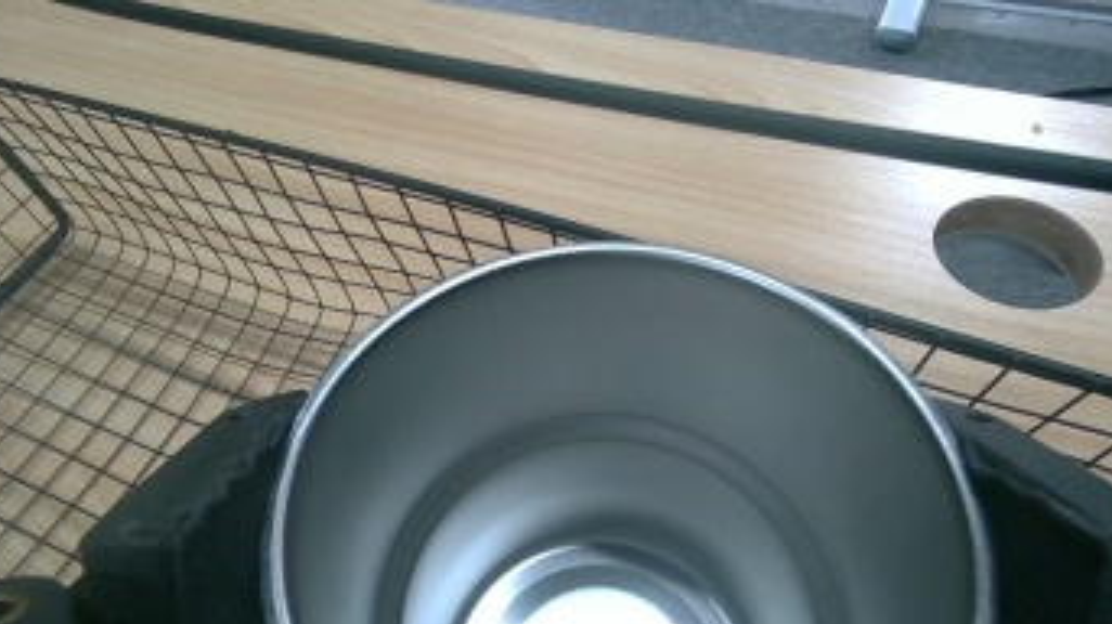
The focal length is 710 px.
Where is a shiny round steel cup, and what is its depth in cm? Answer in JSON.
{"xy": [629, 570], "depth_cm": 11.7}
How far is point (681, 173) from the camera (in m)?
0.267
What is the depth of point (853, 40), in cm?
137.1
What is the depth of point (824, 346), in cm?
8.2
